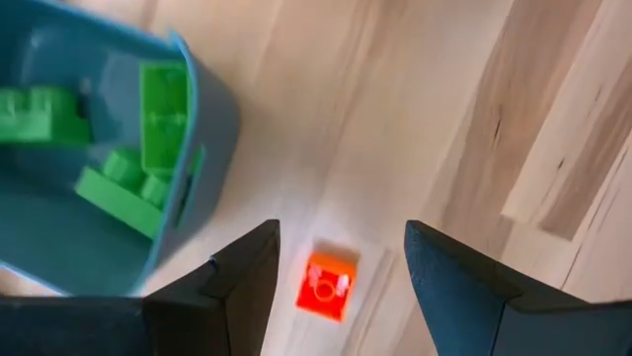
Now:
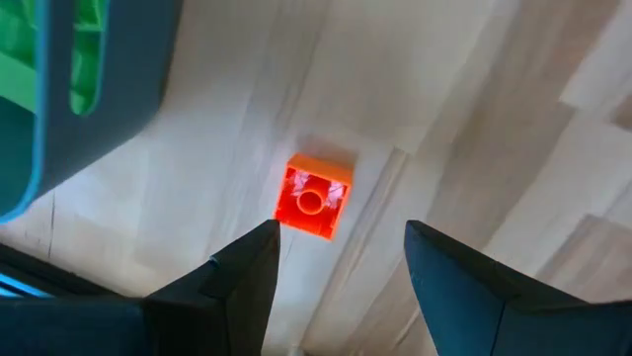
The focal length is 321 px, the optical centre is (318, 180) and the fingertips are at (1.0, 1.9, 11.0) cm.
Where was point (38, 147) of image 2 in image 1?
[154, 251]
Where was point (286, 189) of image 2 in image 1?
[306, 281]
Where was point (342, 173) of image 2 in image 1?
[347, 268]
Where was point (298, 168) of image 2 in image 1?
[314, 265]
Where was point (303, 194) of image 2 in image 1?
[318, 286]
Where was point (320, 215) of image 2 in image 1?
[332, 301]
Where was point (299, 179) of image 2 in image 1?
[315, 273]
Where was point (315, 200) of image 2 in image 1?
[327, 289]
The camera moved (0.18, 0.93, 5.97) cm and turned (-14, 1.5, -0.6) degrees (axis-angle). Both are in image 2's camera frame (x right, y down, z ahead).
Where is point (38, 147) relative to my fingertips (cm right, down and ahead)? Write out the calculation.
Same point in image 1: (154, 251)
Lens distortion: small
Corrected for the turn = (154, 251) rotated by (14, -1.5, 0.6) degrees = (147, 170)
Parallax in x = 147 - 38 = 109 px
Pixels from centre = 147 - 318 = -171 px
Depth = (focal length * move right - pixels from centre * move ahead) / parallax = (321 * 0.18 - (-171) * 5.97) / 109 = (57.78 - (-1020.87)) / 109 = 1078.65 / 109 = 9.9 cm
Right of the camera ~ -8.8 cm
Down from the camera ~ -1.0 cm
From the fingertips = (right, down, depth) - fingertips = (-8.8, -1.0, 9.9) - (1.0, 1.9, 11.0) = (-9.8, -2.9, -1.1) cm
Is that point where the fingertips would close? no
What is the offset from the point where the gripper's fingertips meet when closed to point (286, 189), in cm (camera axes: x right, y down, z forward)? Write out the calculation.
Same point in image 1: (306, 281)
Lens distortion: small
Corrected for the turn = (306, 281) rotated by (14, -1.5, 0.6) degrees = (298, 199)
Parallax in x = 298 - 286 = 12 px
Pixels from centre = 298 - 318 = -20 px
Depth = (focal length * move right - pixels from centre * move ahead) / parallax = (321 * 0.18 - (-20) * 5.97) / 12 = (57.78 - (-119.4)) / 12 = 177.18 / 12 = 14.8 cm
Right of the camera = (x - centre x) * depth / focal length = (286 - 318) * 14.8 / 321 = -1.5 cm
Down from the camera = (y - centre y) * depth / focal length = (189 - 180) * 14.8 / 321 = 0.4 cm
From the fingertips = (right, down, depth) - fingertips = (-1.5, 0.4, 14.8) - (1.0, 1.9, 11.0) = (-2.5, -1.5, 3.8) cm
Is that point where the fingertips would close? no
